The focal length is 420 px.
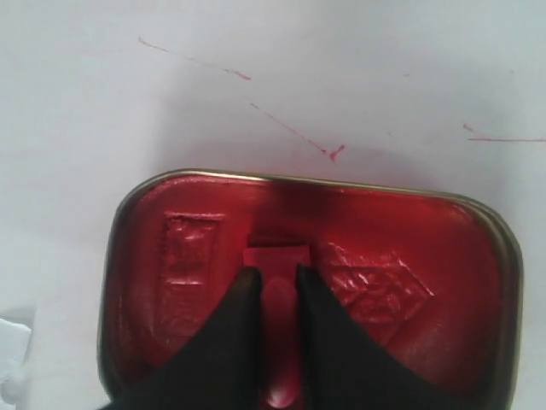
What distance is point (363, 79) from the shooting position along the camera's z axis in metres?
0.16

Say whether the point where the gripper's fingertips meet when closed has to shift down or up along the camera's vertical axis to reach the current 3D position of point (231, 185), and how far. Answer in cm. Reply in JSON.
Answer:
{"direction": "up", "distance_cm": 3.2}

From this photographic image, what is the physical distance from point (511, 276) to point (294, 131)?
0.290 feet

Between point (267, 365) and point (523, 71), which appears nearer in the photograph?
point (267, 365)

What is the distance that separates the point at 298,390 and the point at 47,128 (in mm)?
132

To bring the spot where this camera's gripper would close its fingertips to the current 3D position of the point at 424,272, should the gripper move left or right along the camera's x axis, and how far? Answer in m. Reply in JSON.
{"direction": "right", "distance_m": 0.051}

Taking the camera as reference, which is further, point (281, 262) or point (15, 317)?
point (15, 317)

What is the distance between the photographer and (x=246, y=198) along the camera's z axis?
0.471ft

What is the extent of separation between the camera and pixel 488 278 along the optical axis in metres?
0.14

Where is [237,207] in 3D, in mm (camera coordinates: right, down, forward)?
(-12, 8, 144)

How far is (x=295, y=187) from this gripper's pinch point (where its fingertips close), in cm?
4.0

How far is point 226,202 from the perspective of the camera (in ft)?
0.47

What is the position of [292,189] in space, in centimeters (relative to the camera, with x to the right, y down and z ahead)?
(0.7, 0.1, 14.4)

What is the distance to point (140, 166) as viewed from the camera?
0.523ft

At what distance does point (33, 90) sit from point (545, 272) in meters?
0.20

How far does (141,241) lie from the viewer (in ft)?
0.47

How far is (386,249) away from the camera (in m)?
0.15

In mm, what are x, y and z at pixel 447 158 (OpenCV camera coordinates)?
(66, -10, 158)

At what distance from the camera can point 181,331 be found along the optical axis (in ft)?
0.48

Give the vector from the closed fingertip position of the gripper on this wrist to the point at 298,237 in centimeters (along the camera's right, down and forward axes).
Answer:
(0.8, -1.4, 2.6)

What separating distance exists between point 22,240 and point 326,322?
129 millimetres

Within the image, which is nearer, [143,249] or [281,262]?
[281,262]

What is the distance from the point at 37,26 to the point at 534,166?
0.642ft

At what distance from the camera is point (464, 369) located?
144mm

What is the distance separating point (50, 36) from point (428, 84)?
5.75 inches
